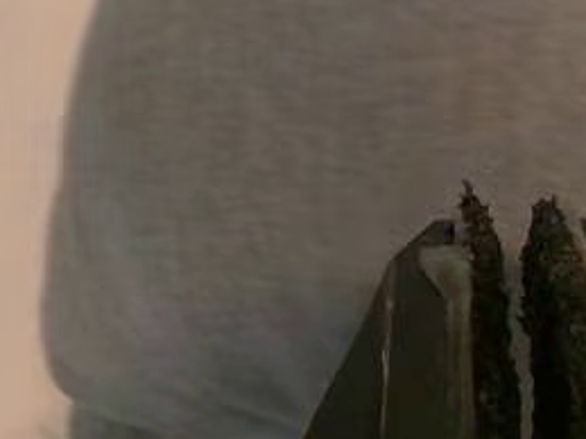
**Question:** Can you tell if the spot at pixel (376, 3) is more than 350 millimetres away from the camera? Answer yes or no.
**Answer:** no

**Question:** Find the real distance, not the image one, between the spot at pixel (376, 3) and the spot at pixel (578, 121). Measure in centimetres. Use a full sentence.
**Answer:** Measured in 3D, the distance from the spot at pixel (376, 3) to the spot at pixel (578, 121) is 3.9 centimetres.

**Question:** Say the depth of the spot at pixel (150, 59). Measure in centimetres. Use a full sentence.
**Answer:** Seen from the camera, the spot at pixel (150, 59) lies at a depth of 17.6 centimetres.

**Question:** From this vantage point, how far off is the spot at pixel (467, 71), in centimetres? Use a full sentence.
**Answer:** The spot at pixel (467, 71) sits 14.1 centimetres from the camera.

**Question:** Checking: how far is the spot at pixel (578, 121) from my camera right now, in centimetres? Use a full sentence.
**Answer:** The range from the camera to the spot at pixel (578, 121) is 13.4 centimetres.

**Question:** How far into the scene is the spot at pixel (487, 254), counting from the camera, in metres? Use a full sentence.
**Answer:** The distance between the lens and the spot at pixel (487, 254) is 0.093 metres.

